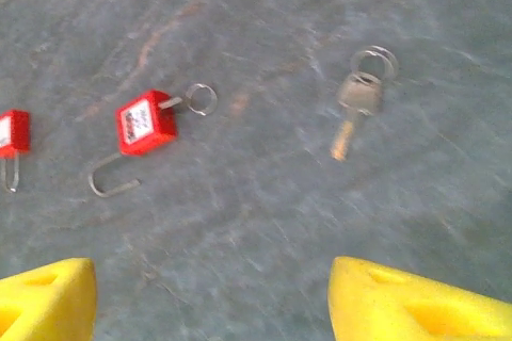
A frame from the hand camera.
> Making a two-panel strip of the padlock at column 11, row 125 and the key at column 360, row 95 arranged as they are in the photo, which panel goes on the left, the padlock or the key at column 360, row 95?
[A] the key [B] the padlock
B
> If you packed items into a bag while scanning the picture left to right, would the key at column 360, row 95 go in after the padlock?
[A] no [B] yes
B
> Suppose the key at column 360, row 95 and the padlock were aligned directly in front of the lens, one behind the other. Which would be hidden, the padlock or the key at column 360, row 95?
[A] the padlock [B] the key
A
> Which direction should the padlock be pushed, toward the camera or away from the camera, so it ends up the same distance from the lens as the key at column 360, row 95?
[A] toward the camera [B] away from the camera
A
